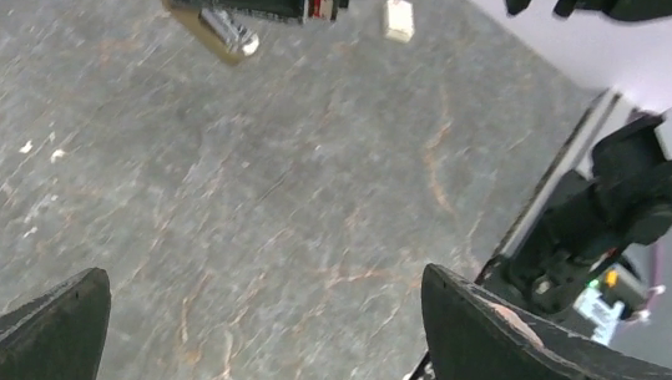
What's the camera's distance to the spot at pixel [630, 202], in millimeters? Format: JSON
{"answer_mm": 478}
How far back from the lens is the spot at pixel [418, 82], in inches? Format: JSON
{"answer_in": 25.2}
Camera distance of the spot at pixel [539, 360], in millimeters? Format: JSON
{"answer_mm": 87}
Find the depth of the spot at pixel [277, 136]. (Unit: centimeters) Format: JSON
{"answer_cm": 51.5}
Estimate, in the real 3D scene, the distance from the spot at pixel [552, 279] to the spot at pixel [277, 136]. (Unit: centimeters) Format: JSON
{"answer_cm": 29.5}
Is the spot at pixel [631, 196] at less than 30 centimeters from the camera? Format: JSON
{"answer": false}
